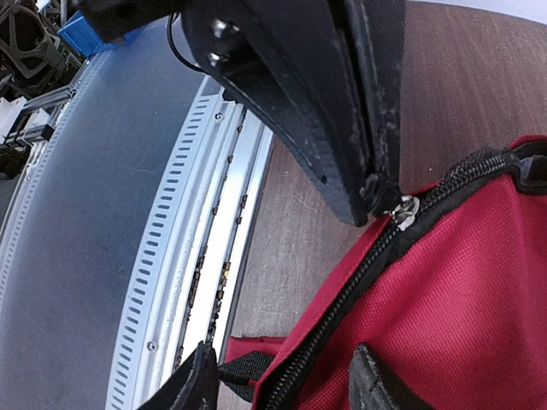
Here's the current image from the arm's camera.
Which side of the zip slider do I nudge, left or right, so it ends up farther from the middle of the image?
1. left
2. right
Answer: 1
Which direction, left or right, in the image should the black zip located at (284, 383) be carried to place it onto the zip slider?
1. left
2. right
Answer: 2
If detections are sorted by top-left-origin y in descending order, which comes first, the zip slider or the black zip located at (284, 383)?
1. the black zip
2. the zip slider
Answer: 1
